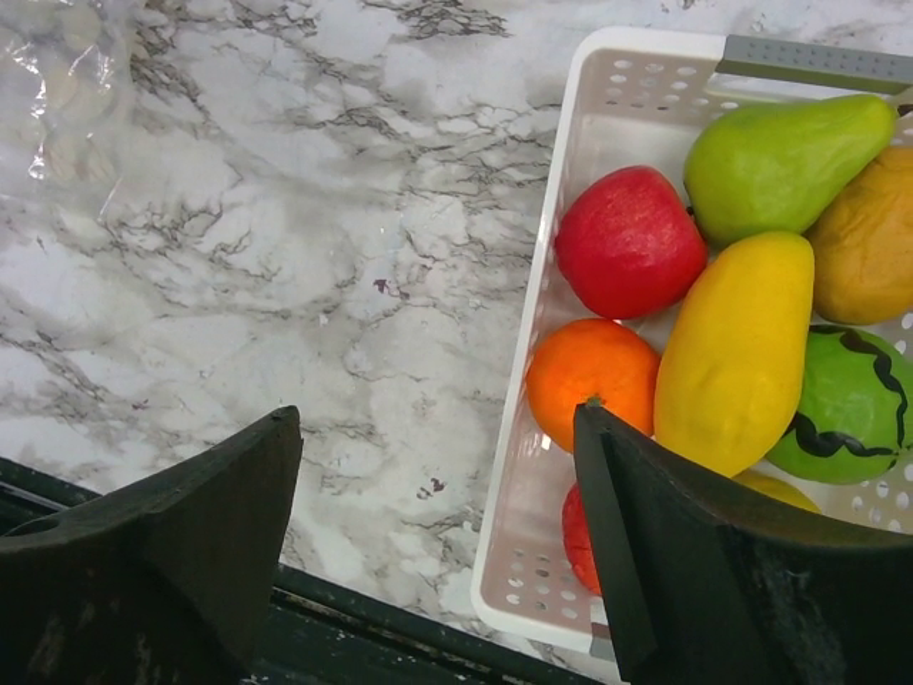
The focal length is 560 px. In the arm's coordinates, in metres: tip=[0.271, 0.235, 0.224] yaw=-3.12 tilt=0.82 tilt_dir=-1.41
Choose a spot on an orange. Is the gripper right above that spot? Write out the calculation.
Orange: pixel (594, 360)
Going straight down, the gripper lands at: (503, 358)
Error right in the picture ≈ 0.051 m
Error up in the picture ≈ 0.005 m
Picture right, in the arm's axes = (cos(yaw), sin(yaw)) = (cos(-3.12), sin(-3.12)) = (-1.000, -0.022)
Picture up, in the arm's axes = (-sin(yaw), cos(yaw)) = (0.022, -1.000)
Move = error right × picture right + error up × picture up = 0.051 × (-1.000, -0.022) + 0.005 × (0.022, -1.000) = (-0.051, -0.006) m
Goal = tip + move = (0.271, 0.235) + (-0.051, -0.006) = (0.220, 0.229) m
Length of the move = √((-0.051)² + (-0.006)²) = 0.051 m
Lined up (within 0.02 m)? 0.051 ≥ 0.02, so no
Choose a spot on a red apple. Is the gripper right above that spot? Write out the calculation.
Red apple: pixel (578, 548)
Going straight down, the gripper lands at: (503, 358)
Error right in the picture ≈ 0.044 m
Error up in the picture ≈ -0.097 m
Picture right, in the arm's axes = (cos(yaw), sin(yaw)) = (cos(-3.12), sin(-3.12)) = (-1.000, -0.022)
Picture up, in the arm's axes = (-sin(yaw), cos(yaw)) = (0.022, -1.000)
Move = error right × picture right + error up × picture up = 0.044 × (-1.000, -0.022) + (-0.097) × (0.022, -1.000) = (-0.046, 0.096) m
Goal = tip + move = (0.271, 0.235) + (-0.046, 0.096) = (0.225, 0.331) m
Length of the move = √((-0.046)² + 0.096²) = 0.106 m
Lined up (within 0.02 m)? 0.106 ≥ 0.02, so no
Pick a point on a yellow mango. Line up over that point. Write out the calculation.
Yellow mango: pixel (733, 357)
Going straight down, the gripper lands at: (503, 358)
Error right in the picture ≈ 0.108 m
Error up in the picture ≈ 0.008 m
Picture right, in the arm's axes = (cos(yaw), sin(yaw)) = (cos(-3.12), sin(-3.12)) = (-1.000, -0.022)
Picture up, in the arm's axes = (-sin(yaw), cos(yaw)) = (0.022, -1.000)
Move = error right × picture right + error up × picture up = 0.108 × (-1.000, -0.022) + 0.008 × (0.022, -1.000) = (-0.108, -0.010) m
Goal = tip + move = (0.271, 0.235) + (-0.108, -0.010) = (0.163, 0.225) m
Length of the move = √((-0.108)² + (-0.010)²) = 0.108 m
Lined up before the move (within 0.02 m)? 0.108 ≥ 0.02, so no
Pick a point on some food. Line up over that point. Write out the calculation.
Food: pixel (629, 246)
Going straight down, the gripper lands at: (503, 358)
Error right in the picture ≈ 0.067 m
Error up in the picture ≈ 0.060 m
Picture right, in the arm's axes = (cos(yaw), sin(yaw)) = (cos(-3.12), sin(-3.12)) = (-1.000, -0.022)
Picture up, in the arm's axes = (-sin(yaw), cos(yaw)) = (0.022, -1.000)
Move = error right × picture right + error up × picture up = 0.067 × (-1.000, -0.022) + 0.060 × (0.022, -1.000) = (-0.066, -0.061) m
Goal = tip + move = (0.271, 0.235) + (-0.066, -0.061) = (0.205, 0.174) m
Length of the move = √((-0.066)² + (-0.061)²) = 0.090 m
Lined up before the move (within 0.02 m)? 0.090 ≥ 0.02, so no
